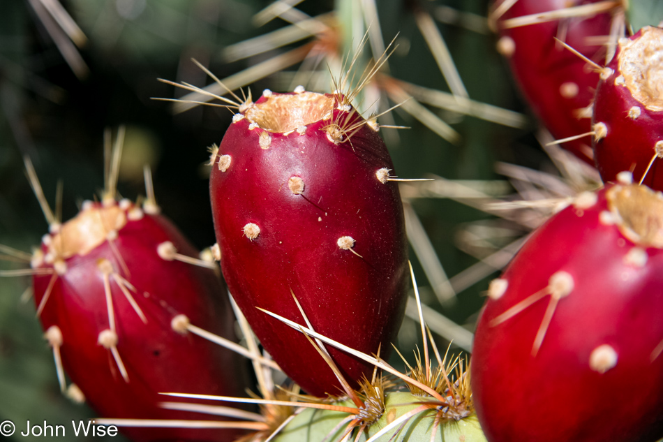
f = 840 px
Measured side to side, is the red cactus fruit at (310,231) larger than 0.75 inches? Return JSON.
Answer: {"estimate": true}
what depth is the red cactus fruit at (310,231) at
Report lengths in inches. A rough figure will do. Return JSON.
Answer: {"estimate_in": 7}
